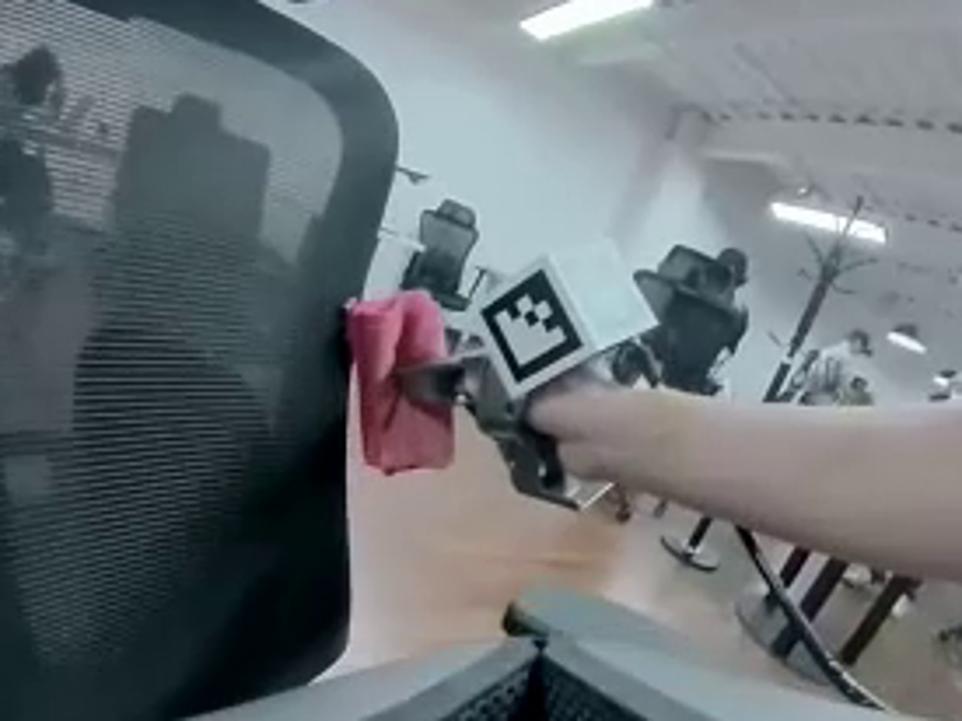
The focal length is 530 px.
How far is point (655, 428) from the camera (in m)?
0.30
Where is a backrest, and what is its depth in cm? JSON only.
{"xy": [43, 260], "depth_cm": 19.1}
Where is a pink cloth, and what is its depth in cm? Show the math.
Position in the image: (393, 334)
Edge pixels: (393, 297), (414, 471)
Span in the image = √((414 − 393)² + (471 − 297)²) = 175 px
Actual span ≈ 13.6 cm
Depth = focal length × actual span / span in the image = 530 × 13.6 / 175 = 41.2 cm
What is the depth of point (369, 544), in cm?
155.6
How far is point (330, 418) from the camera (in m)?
0.36
